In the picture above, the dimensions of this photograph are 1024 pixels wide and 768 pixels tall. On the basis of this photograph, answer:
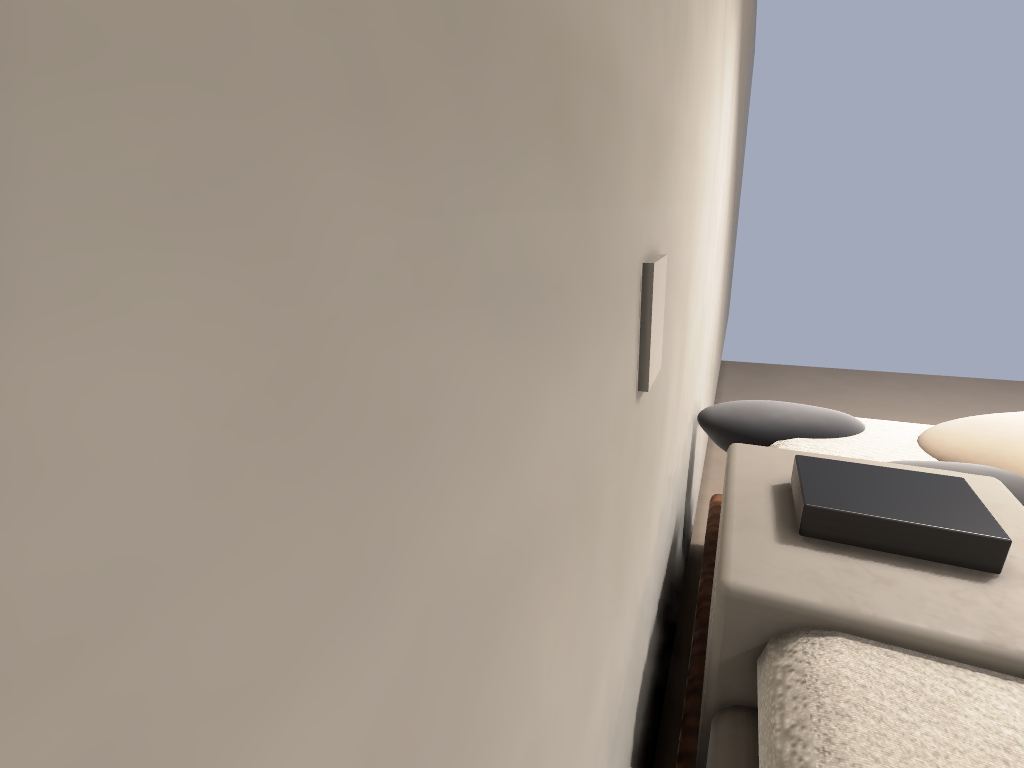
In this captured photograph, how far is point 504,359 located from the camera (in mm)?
186

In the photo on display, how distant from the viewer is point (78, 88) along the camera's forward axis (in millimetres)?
62

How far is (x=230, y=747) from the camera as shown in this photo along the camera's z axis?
9.2 centimetres

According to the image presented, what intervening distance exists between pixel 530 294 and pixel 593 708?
0.384 meters

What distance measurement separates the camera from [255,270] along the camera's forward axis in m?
0.087

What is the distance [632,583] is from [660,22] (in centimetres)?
54.9

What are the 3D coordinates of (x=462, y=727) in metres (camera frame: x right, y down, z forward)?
(-0.019, 0.129, 0.183)

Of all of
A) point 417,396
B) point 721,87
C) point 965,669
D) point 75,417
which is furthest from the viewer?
point 721,87

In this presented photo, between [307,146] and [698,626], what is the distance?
4.647 ft

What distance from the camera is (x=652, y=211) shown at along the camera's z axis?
44.7 cm

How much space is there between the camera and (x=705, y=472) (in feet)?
7.955

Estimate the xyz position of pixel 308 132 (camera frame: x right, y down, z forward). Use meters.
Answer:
(-0.040, -0.049, 0.094)

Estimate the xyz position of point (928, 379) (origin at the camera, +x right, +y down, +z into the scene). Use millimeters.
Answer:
(2980, -32, 3472)

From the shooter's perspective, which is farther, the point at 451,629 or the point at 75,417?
the point at 451,629

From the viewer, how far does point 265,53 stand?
0.278ft

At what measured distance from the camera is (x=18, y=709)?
6.2 cm

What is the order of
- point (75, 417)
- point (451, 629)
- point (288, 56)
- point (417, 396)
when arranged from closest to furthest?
point (75, 417) < point (288, 56) < point (417, 396) < point (451, 629)

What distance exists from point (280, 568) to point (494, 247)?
118 millimetres

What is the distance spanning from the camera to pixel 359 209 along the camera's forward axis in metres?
0.109

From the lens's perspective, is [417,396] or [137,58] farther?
[417,396]

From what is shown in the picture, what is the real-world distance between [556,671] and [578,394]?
0.558 feet

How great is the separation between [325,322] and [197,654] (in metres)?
0.064

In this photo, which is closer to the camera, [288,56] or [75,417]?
[75,417]
